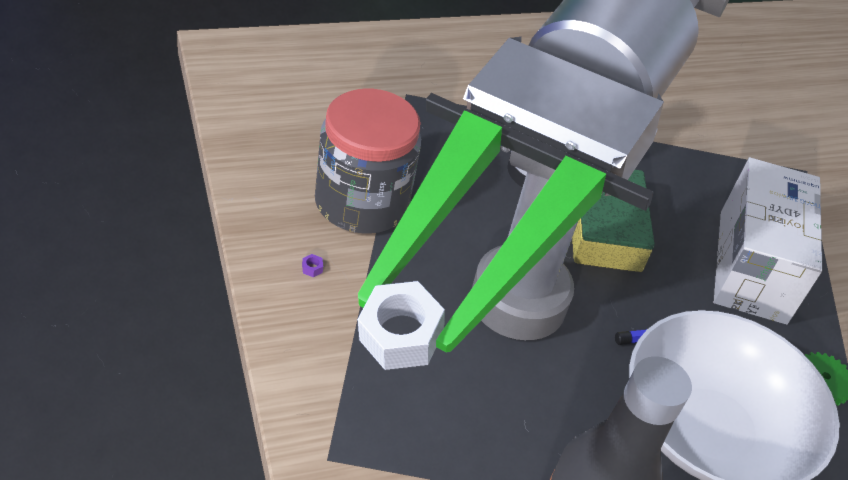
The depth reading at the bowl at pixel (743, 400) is 79.6 cm.
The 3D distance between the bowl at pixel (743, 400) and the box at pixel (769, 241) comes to 13.2 cm.
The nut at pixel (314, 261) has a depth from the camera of 83.1 cm.
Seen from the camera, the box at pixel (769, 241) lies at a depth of 82.6 cm.
